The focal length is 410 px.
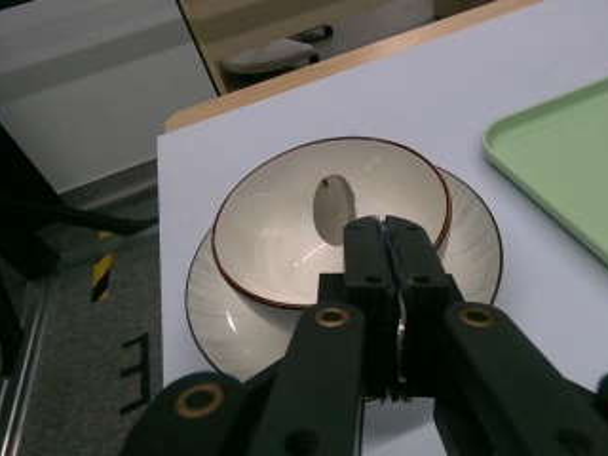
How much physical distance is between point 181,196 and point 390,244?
0.289m

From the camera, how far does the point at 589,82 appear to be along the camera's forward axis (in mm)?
335

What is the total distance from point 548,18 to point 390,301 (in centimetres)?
50.4

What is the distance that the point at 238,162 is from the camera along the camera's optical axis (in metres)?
0.377

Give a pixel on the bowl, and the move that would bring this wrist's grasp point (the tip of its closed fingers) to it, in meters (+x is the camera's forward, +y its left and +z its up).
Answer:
[268, 244], offset (0.121, 0.038, -0.002)

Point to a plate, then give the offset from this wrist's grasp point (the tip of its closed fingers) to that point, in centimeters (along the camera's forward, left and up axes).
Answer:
(474, 257), offset (10.9, -7.5, -0.9)

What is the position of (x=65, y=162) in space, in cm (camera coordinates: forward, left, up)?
(142.5, 78.3, 21.6)

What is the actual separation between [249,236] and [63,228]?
4.835 feet

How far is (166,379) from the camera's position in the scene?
0.241 metres

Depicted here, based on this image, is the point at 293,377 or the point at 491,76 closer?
the point at 293,377

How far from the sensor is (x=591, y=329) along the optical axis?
0.634 ft

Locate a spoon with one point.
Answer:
(335, 204)

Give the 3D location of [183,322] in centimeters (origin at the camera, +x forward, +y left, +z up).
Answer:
(26.7, 7.5, -5.9)

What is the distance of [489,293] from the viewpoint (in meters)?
0.192

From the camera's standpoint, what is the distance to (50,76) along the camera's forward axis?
1.268 m

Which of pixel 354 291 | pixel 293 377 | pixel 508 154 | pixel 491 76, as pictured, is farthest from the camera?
pixel 491 76

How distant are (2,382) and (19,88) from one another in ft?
2.672

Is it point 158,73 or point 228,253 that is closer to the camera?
point 228,253

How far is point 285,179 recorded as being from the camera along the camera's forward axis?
0.779 ft

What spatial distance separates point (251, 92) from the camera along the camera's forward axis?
525 mm
